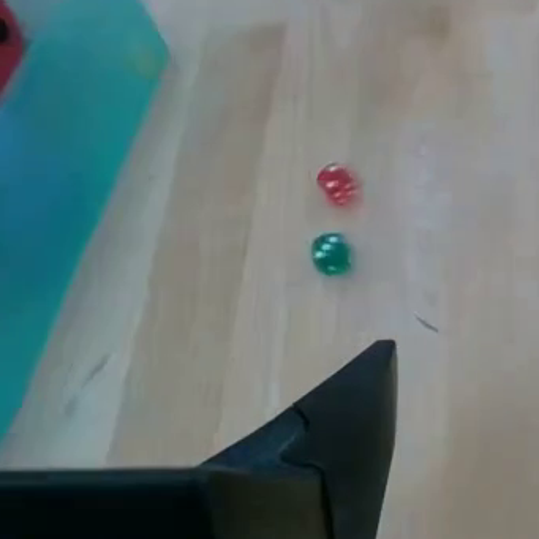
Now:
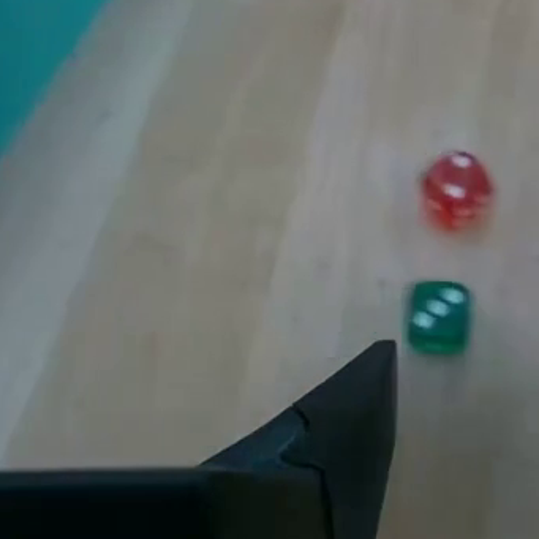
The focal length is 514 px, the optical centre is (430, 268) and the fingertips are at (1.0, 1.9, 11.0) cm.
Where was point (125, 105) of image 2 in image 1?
[160, 173]
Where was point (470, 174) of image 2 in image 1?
[338, 175]
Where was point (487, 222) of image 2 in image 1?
[357, 201]
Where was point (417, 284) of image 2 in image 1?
[318, 238]
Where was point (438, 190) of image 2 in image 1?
[324, 184]
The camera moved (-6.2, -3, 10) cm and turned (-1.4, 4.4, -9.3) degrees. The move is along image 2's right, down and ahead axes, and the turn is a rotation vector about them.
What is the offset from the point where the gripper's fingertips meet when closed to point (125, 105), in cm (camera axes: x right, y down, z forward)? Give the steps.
Match in image 1: (160, 173)
Lens distortion: small
Corrected for the turn = (160, 173) rotated by (1.4, -4.4, 9.3) degrees = (127, 108)
Parallax in y = 108 - 105 = 3 px, too small to triangulate
Depth ≈ 13.5 cm
Right of the camera = (x - centre x) × depth / focal length = (125 - 430) × 13.5 / 514 = -8.0 cm
Down from the camera = (y - centre y) × depth / focal length = (105 - 268) × 13.5 / 514 = -4.3 cm
From the fingertips = (right, down, depth) - fingertips = (-8.0, -4.3, 13.5) - (1.0, 1.9, 11.0) = (-9.0, -6.2, 2.5) cm
Between the fingers? no
